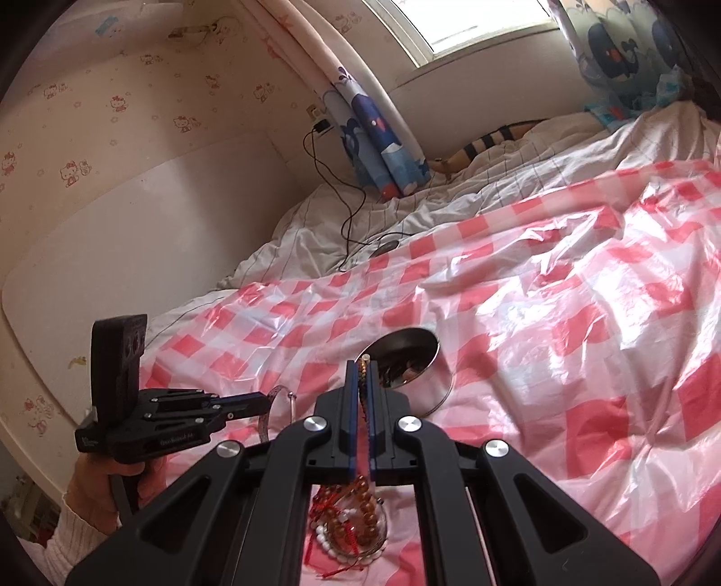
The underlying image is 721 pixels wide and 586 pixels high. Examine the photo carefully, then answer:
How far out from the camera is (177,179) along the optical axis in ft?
2.533

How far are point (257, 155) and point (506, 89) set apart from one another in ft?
3.551

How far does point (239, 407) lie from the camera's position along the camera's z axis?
20.6 cm

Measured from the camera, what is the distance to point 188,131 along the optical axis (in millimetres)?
810

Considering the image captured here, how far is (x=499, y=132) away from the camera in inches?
29.65

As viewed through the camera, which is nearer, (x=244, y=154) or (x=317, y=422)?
(x=317, y=422)

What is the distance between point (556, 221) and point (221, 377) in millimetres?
623

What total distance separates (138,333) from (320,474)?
0.213m

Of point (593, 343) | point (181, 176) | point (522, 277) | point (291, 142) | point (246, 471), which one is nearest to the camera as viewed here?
point (246, 471)

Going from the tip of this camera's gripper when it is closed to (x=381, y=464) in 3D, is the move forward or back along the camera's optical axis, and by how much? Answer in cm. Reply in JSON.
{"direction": "back", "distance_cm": 6.2}

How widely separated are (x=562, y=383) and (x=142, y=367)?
25.73 inches

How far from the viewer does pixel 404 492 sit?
0.607 ft

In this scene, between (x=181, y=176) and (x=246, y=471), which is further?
(x=181, y=176)

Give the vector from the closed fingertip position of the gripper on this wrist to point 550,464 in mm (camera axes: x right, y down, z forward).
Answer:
(132, 78, 7)

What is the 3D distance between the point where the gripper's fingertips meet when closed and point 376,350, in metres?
0.201

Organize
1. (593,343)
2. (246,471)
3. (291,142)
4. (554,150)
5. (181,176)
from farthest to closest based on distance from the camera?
(291,142) → (181,176) → (554,150) → (593,343) → (246,471)

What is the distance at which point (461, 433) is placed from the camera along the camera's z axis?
7.94 inches

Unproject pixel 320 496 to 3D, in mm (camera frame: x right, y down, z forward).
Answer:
(-40, 186, 218)

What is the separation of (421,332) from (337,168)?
968 millimetres

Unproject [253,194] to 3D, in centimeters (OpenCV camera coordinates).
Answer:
(-45.4, -45.1, 103.9)

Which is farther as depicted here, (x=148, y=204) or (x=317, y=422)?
(x=148, y=204)

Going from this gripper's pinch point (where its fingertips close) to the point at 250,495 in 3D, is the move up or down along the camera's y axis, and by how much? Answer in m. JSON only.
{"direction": "down", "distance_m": 0.017}

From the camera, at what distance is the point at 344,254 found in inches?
33.69

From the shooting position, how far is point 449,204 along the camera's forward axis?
69.3 centimetres

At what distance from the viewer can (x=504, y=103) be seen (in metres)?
0.707

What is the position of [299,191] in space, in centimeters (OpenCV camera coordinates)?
(-29.8, -53.4, 124.0)

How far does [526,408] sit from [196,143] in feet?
4.174
